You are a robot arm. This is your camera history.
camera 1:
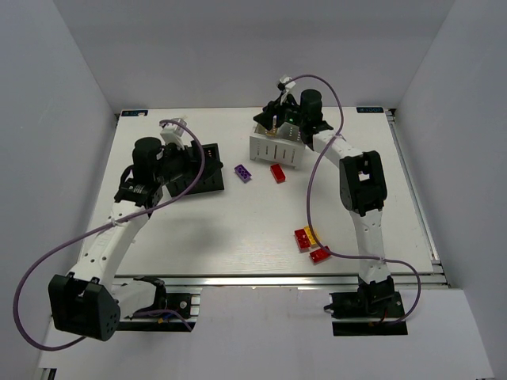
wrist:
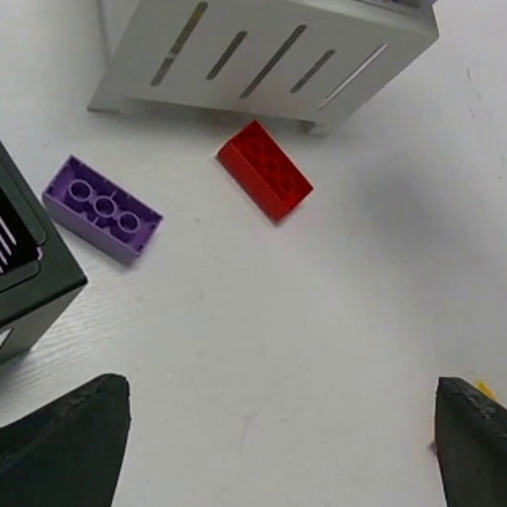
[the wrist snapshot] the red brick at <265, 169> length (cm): 6
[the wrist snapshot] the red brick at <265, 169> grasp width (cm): 4
